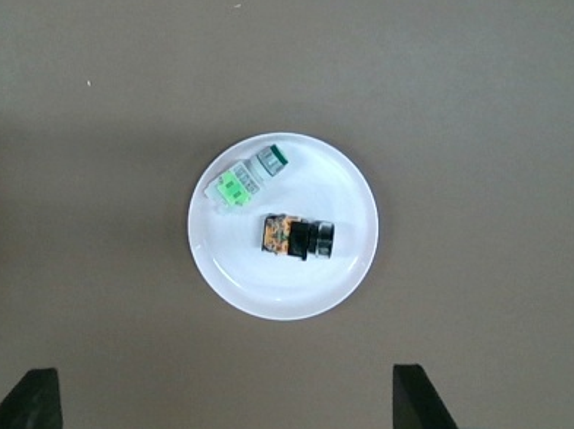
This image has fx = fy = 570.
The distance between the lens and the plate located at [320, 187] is 554 mm.
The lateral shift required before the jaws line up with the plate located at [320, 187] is 70 mm right.
